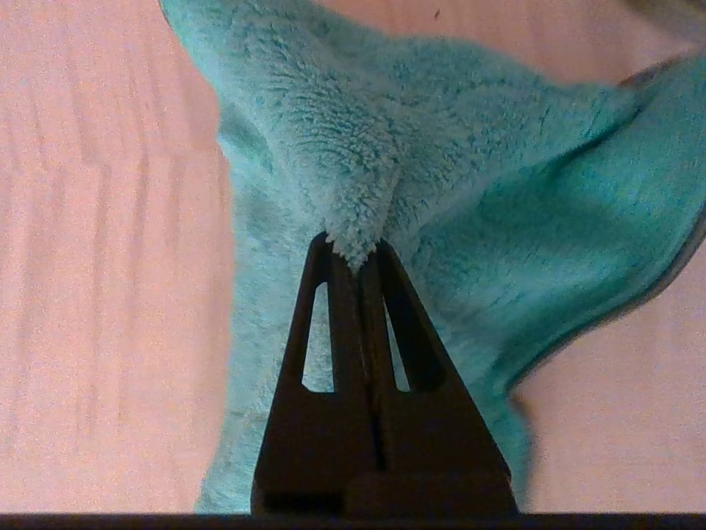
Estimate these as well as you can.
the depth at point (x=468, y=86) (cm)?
17.6 centimeters
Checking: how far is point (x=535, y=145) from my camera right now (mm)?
176 millimeters
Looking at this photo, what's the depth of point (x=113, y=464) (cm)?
21.9 centimeters
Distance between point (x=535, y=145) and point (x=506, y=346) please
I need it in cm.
7.7 centimeters
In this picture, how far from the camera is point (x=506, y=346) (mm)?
192 millimeters
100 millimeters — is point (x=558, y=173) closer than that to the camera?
nope
